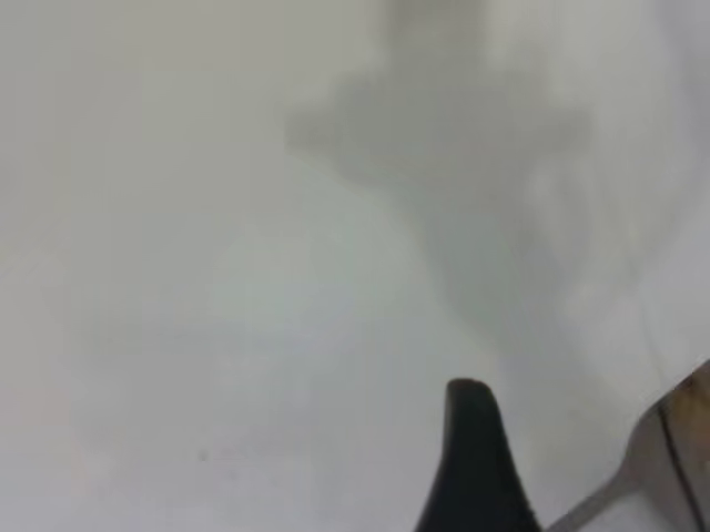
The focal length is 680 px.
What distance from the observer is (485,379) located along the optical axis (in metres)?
0.458

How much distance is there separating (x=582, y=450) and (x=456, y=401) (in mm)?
393

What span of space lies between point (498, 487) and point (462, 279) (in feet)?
1.124

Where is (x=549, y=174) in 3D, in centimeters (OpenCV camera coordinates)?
(10.9, -5.8, 39.6)

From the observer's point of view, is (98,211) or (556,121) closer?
(556,121)

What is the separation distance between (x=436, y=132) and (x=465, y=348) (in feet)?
0.479

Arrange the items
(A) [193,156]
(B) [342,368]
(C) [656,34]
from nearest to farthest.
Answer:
(C) [656,34]
(A) [193,156]
(B) [342,368]

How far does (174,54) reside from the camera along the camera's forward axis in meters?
0.385

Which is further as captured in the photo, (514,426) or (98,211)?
(514,426)

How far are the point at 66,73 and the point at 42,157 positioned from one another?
0.056 meters

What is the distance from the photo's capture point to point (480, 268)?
42.5 centimetres

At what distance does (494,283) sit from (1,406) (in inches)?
14.45

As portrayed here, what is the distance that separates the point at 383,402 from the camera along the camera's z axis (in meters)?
0.473

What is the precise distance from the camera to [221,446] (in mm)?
501

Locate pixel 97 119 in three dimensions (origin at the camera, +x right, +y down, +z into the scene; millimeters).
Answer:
(-157, -92, 405)

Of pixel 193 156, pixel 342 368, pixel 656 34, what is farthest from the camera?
pixel 342 368

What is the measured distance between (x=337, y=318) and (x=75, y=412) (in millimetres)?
212

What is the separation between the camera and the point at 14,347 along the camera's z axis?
0.481m

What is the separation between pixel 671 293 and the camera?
421mm

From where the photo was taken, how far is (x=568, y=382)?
453 mm

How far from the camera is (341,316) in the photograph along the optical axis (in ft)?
1.470

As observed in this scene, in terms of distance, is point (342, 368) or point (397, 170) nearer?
point (397, 170)

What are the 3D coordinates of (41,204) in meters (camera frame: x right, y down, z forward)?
(-0.202, -0.044, 0.432)
